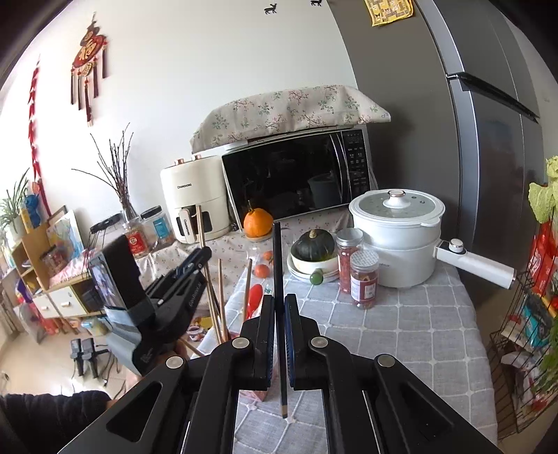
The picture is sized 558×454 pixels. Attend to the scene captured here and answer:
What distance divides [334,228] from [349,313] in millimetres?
377

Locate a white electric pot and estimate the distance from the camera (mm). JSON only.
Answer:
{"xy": [397, 238], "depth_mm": 377}

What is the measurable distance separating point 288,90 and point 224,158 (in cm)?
27.4

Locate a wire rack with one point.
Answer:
(523, 331)

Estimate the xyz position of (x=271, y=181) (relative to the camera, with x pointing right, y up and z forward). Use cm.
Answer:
(-2.7, 19.1, 62.2)

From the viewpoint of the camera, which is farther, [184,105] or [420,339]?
[184,105]

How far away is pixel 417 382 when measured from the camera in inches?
1.70

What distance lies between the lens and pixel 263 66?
69.7 cm

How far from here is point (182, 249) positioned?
73.1 cm

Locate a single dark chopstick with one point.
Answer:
(278, 257)

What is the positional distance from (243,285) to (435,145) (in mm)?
713

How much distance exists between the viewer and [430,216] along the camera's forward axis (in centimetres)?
34.7

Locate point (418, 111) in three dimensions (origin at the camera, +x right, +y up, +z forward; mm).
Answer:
(428, 416, 466)

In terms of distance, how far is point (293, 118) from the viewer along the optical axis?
1.739 feet

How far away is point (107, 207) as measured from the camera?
2.831 feet

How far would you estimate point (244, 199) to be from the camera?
634mm

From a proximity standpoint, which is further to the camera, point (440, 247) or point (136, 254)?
point (136, 254)

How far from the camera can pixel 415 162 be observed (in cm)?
58.3

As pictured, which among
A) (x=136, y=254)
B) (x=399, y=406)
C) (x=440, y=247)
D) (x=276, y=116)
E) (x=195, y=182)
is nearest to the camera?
(x=399, y=406)

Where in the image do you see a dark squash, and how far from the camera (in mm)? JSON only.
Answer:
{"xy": [312, 246], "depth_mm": 529}

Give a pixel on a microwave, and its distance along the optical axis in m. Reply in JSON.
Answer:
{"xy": [296, 175], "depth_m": 0.622}

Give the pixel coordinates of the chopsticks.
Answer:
[209, 286]

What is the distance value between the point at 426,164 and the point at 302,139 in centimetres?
40.8
